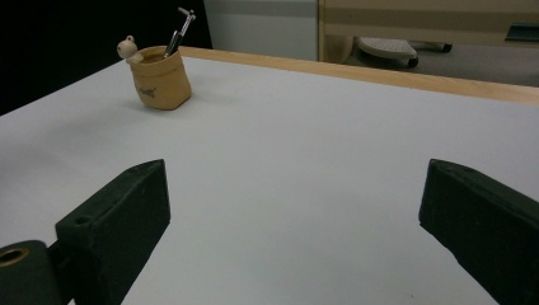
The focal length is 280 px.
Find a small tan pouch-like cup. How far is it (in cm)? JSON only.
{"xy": [159, 76], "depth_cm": 39.4}
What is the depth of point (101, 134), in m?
0.40
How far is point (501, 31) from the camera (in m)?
1.13
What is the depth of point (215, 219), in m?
0.26
